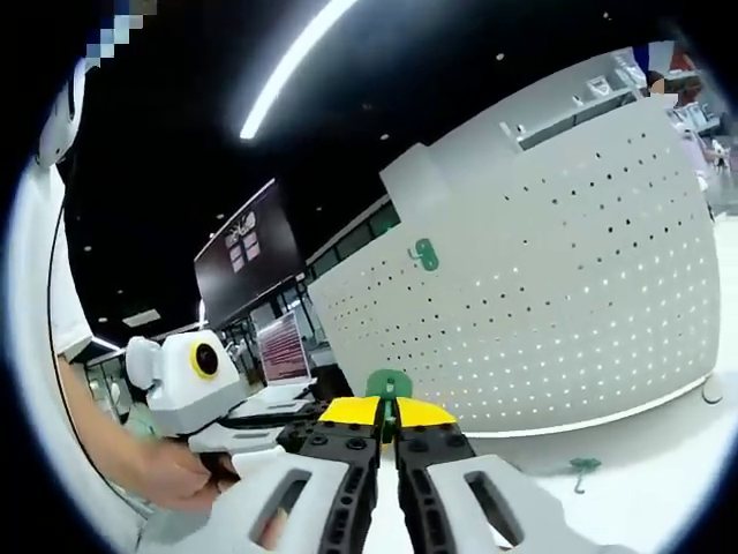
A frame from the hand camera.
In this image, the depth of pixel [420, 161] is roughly 106 in.
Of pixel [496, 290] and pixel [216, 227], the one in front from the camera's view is pixel [496, 290].
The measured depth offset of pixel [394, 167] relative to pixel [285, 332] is 83 in.
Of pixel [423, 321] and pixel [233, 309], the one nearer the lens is pixel [423, 321].
